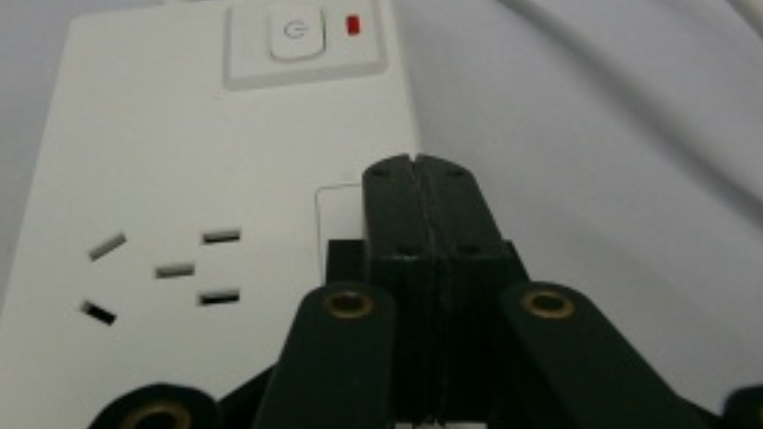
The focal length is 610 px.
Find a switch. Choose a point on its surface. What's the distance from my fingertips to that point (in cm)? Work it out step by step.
Where the fingertips would meet: pixel (408, 202), depth ≈ 11.2 cm
Switch: pixel (299, 20), depth ≈ 14.6 cm
Ahead = object depth - fingertip depth = 14.6 - 11.2 = 3.4 cm
Right of the fingertips ≈ -2.4 cm
Down from the fingertips ≈ -4.2 cm
Total distance = sqrt(ahead^2 + right^2 + down^2) = sqrt(3.4^2 + (-2.4)^2 + (-4.2)^2) = 5.9 cm
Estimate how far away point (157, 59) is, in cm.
14.7
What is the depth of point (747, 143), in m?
0.150
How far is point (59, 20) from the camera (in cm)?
19.2
